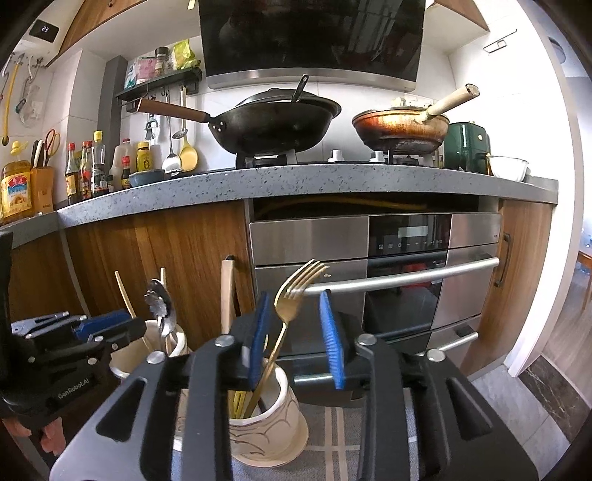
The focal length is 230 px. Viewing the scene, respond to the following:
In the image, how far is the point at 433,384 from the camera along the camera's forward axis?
0.177 feet

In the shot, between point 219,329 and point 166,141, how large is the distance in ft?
2.660

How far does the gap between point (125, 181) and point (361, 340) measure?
95.3 cm

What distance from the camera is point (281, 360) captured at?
1.426ft

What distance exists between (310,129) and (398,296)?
43.9 centimetres

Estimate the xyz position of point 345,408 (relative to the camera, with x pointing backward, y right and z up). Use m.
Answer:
(-0.230, 0.067, -0.212)

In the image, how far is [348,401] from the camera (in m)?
0.487

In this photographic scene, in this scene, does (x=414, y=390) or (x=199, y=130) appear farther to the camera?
(x=199, y=130)

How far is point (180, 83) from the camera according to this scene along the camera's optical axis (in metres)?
0.696

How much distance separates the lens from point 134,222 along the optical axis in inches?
13.46

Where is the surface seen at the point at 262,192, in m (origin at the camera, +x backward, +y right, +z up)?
(-0.319, -0.043, 0.071)

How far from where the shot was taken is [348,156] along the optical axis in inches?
34.84

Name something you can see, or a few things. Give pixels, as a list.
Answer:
- gold fork (292, 292)
- bottles (85, 166)

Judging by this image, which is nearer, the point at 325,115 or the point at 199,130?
the point at 325,115

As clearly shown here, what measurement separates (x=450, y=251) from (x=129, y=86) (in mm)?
1250

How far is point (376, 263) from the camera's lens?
15.40 inches

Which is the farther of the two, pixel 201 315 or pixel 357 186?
pixel 201 315

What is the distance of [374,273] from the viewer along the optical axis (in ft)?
1.302
